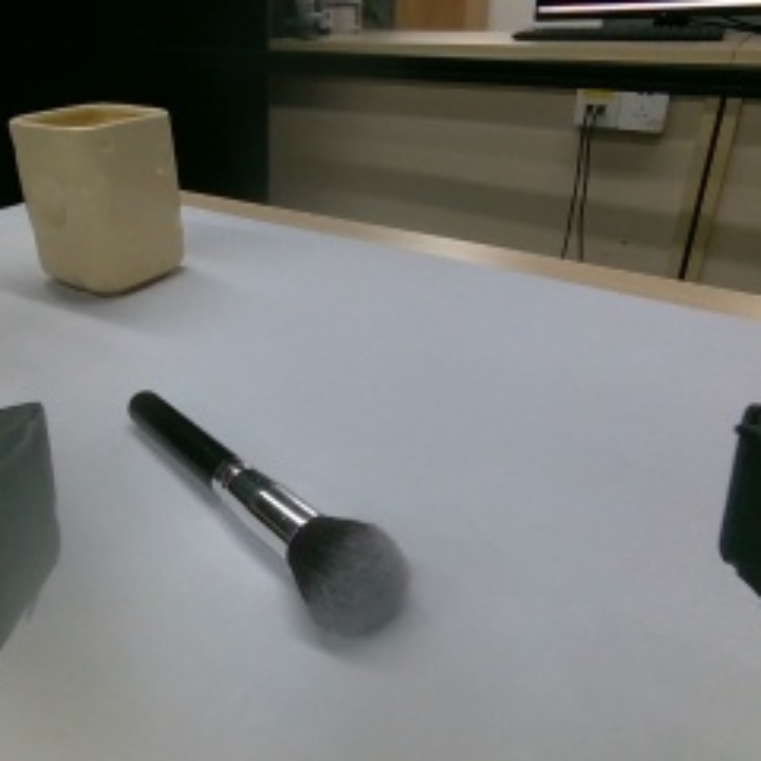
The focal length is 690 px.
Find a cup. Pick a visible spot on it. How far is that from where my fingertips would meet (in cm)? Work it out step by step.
Where the fingertips would meet: at (379, 419), depth ≈ 11.2 cm
Cup: at (96, 160), depth ≈ 41.1 cm
Forward = object depth − fingertip depth = 41.1 − 11.2 = 29.9 cm
Right of the fingertips ≈ -14.5 cm
Down from the fingertips ≈ -13.8 cm
Straight-line distance = √(forward² + right² + down²) = √(29.9² + (-14.5)² + (-13.8)²) = 36.0 cm
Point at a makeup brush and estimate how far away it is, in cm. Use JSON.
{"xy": [347, 562], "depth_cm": 20.6}
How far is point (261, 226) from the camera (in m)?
0.587
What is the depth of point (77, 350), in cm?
38.9
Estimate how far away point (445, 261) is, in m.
0.499
